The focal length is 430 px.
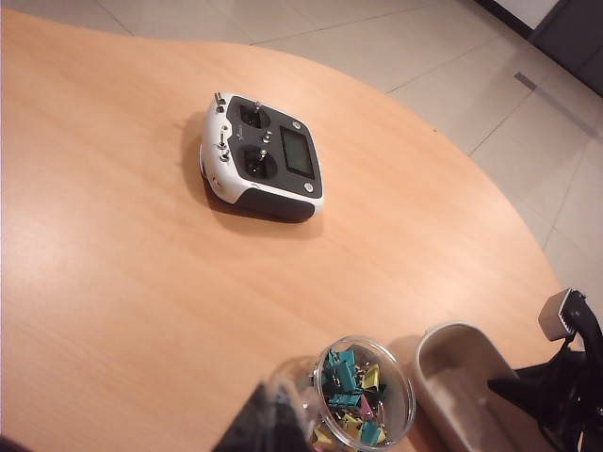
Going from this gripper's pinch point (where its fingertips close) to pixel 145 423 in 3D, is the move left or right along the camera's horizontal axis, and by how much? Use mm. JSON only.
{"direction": "left", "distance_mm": 124}

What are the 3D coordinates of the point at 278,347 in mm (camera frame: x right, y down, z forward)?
(-32, 124, 438)

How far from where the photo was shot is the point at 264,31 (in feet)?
7.93

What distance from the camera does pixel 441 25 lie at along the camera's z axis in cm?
363.0

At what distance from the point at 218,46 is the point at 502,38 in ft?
12.43

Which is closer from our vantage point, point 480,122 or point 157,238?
point 157,238

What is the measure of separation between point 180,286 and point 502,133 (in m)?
2.63

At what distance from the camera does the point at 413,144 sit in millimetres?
793

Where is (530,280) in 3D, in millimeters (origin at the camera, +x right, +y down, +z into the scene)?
(353, 84, 686)

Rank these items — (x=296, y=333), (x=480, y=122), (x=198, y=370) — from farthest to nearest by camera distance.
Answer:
1. (x=480, y=122)
2. (x=296, y=333)
3. (x=198, y=370)

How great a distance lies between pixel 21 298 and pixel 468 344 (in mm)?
459

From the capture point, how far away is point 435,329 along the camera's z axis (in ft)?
1.53

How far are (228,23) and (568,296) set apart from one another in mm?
2288

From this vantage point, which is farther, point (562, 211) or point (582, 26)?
point (582, 26)

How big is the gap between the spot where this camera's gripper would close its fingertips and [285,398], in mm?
340

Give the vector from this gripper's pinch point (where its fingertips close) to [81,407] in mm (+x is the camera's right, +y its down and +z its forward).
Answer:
(-171, 104, 244)

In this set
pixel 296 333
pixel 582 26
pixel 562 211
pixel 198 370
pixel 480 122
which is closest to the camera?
pixel 198 370

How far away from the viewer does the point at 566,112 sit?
127.10 inches

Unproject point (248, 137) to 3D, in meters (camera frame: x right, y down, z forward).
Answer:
(-0.076, -0.111, 0.527)

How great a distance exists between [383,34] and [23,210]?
10.131 feet

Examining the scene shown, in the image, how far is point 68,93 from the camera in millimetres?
528

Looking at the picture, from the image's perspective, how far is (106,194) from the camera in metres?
0.47

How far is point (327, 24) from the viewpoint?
2816mm

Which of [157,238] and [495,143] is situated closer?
[157,238]

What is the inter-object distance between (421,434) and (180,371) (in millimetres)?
254

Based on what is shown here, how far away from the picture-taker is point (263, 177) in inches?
19.78

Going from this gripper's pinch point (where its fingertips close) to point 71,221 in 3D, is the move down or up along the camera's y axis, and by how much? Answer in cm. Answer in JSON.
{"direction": "up", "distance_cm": 4.3}
